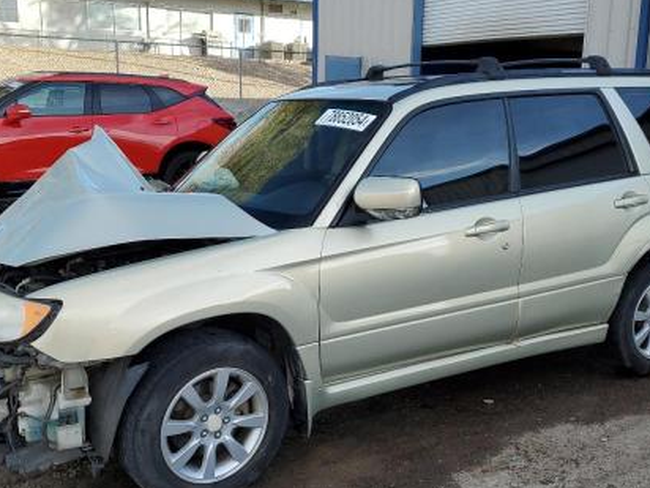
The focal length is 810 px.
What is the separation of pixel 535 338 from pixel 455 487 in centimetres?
110

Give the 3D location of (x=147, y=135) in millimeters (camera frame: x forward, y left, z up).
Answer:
(10585, 2297, 1402)

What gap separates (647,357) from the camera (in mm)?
4798

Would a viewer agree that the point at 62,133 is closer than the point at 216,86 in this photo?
Yes

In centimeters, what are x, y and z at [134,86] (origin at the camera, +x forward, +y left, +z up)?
(1085, 251, 208)

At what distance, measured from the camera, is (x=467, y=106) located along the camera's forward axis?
4.14 m

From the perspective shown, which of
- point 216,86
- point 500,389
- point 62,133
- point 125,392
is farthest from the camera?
point 216,86

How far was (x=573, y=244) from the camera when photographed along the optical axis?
4.30 metres

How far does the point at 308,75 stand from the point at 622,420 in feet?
94.1

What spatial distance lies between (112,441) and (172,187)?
1880 mm

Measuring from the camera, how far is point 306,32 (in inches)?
1629

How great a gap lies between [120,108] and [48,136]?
1.05 meters

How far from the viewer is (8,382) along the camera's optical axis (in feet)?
10.3

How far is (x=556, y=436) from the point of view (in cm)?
410

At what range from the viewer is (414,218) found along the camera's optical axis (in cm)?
380

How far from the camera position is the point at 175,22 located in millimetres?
35689

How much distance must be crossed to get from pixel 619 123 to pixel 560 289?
41.7 inches

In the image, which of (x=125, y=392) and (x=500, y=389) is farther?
(x=500, y=389)

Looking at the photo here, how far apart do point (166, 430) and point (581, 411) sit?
2.38 meters

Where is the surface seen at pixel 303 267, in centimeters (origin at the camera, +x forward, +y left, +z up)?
(349, 9, -10)

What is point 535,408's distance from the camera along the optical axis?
176 inches

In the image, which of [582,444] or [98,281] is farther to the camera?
[582,444]

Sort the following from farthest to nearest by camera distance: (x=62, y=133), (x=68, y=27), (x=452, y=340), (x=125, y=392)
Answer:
(x=68, y=27), (x=62, y=133), (x=452, y=340), (x=125, y=392)
